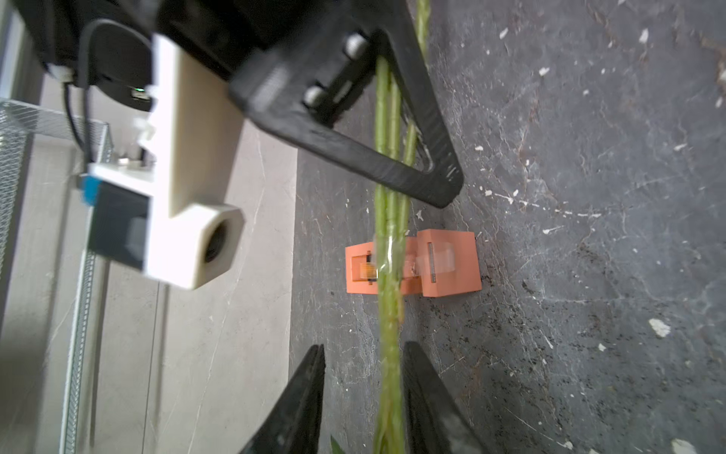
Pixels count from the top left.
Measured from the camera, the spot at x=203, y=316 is 47.2 cm away.
